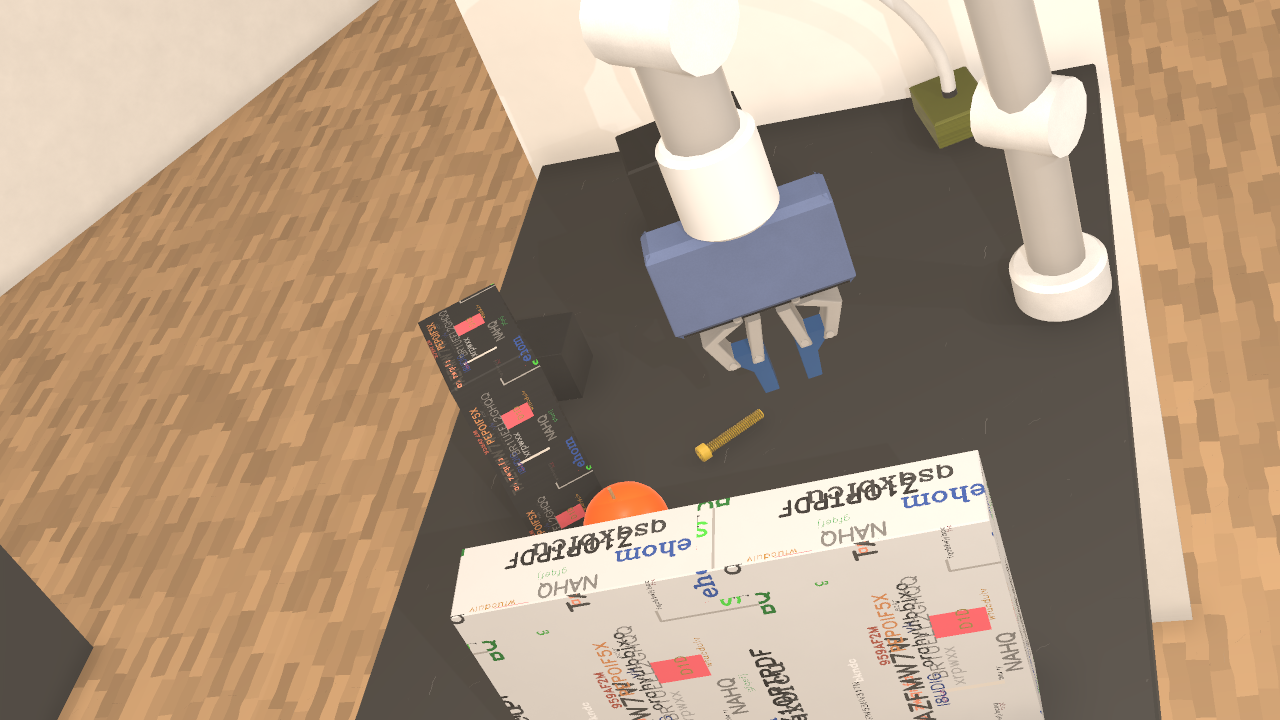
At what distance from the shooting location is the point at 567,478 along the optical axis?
1.09 meters

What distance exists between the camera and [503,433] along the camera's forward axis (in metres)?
1.05

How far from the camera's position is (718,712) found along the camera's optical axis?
0.88 meters

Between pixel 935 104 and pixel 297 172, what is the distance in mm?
2292

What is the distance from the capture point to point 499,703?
3.343 feet

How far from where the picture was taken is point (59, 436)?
2902mm

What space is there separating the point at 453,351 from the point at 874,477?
354 mm

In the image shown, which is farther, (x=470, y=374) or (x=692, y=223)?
(x=470, y=374)

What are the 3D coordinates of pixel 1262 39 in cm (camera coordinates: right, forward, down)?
(105.3, 259.0, -54.2)

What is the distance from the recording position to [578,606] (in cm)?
81.7

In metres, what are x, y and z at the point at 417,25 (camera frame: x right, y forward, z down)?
(-0.539, 3.710, -0.811)

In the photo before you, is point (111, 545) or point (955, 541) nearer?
point (955, 541)

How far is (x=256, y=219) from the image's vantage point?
10.721 feet

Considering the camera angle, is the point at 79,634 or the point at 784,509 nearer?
the point at 784,509

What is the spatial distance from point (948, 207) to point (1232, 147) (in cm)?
136.8

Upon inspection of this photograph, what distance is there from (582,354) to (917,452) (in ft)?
0.99

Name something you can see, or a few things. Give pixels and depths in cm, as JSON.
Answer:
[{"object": "box", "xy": [512, 410], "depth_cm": 103.9}]

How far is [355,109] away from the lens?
11.457ft
